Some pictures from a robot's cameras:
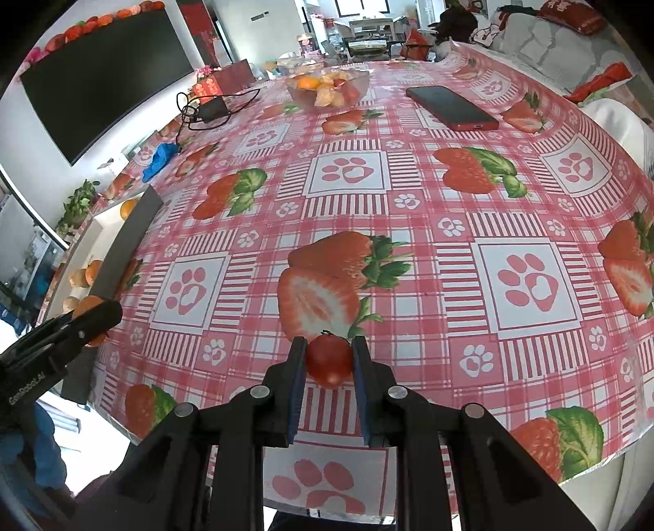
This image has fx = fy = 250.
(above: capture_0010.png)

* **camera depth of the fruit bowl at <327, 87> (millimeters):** 275
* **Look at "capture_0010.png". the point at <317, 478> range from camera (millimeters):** 95
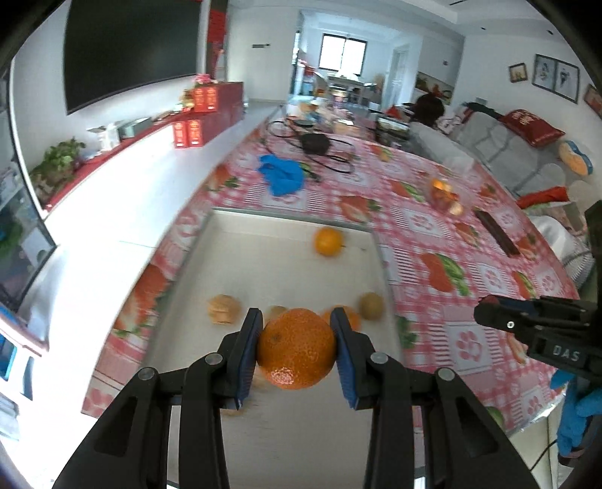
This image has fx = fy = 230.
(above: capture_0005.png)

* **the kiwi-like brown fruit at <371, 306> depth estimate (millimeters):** 216
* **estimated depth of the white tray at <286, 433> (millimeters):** 142
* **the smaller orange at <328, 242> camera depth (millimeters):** 268
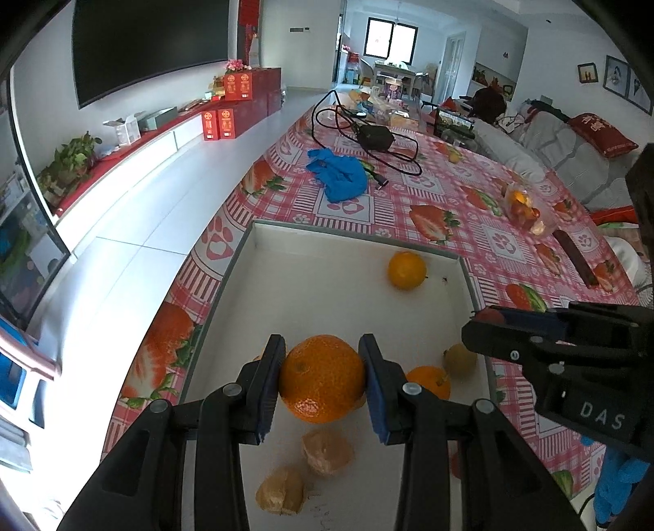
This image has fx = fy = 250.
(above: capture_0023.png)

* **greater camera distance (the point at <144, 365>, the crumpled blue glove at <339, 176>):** crumpled blue glove at <339, 176>
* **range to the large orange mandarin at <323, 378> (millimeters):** 89
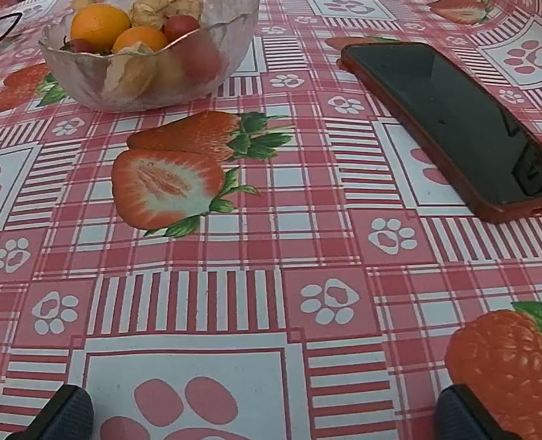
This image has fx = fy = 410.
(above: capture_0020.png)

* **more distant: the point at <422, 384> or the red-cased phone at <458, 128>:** red-cased phone at <458, 128>
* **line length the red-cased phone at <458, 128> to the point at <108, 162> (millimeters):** 174
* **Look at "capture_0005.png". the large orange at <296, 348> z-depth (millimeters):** 89
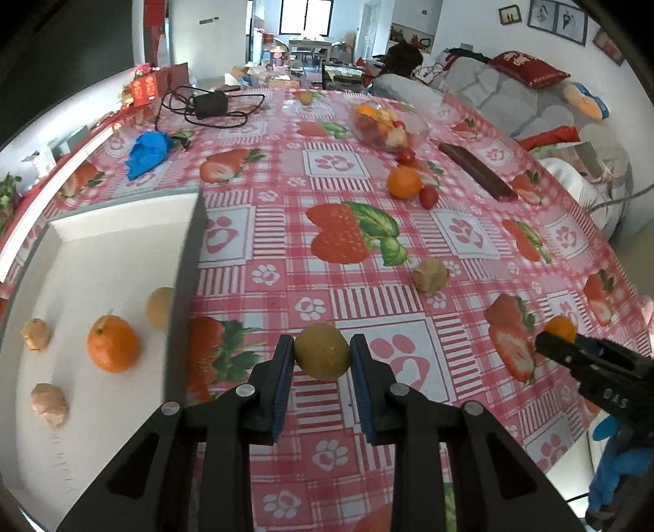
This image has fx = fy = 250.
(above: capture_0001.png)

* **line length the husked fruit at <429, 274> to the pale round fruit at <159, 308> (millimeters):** 179
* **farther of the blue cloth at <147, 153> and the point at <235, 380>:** blue cloth at <147, 153>
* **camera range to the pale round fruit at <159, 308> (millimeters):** 127
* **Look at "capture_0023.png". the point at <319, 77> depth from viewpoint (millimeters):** 3410
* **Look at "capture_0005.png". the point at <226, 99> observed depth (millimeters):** 2050
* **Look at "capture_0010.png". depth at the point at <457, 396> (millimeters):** 104
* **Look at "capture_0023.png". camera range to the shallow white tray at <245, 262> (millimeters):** 216
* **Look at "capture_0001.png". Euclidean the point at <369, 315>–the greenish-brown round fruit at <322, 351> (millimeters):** 70
